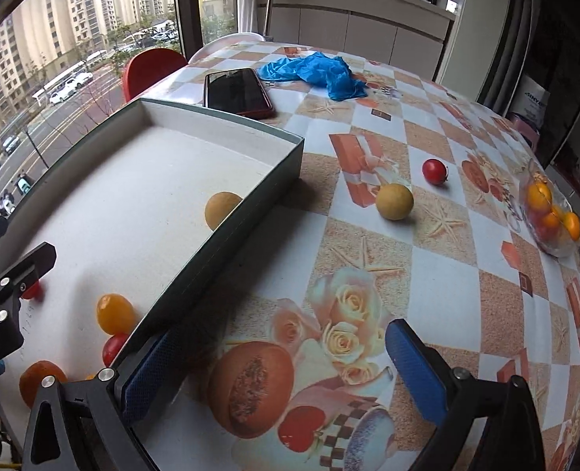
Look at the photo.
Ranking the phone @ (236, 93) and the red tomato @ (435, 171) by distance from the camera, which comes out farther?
The phone sits farther back.
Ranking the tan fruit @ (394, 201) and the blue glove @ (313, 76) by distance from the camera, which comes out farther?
The blue glove sits farther back.
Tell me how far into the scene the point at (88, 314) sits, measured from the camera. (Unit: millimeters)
Maybe 109 millimeters.
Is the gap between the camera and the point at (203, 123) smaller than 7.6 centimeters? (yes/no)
No
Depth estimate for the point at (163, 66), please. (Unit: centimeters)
About 67.3 centimeters from the camera.
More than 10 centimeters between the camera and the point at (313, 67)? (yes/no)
Yes
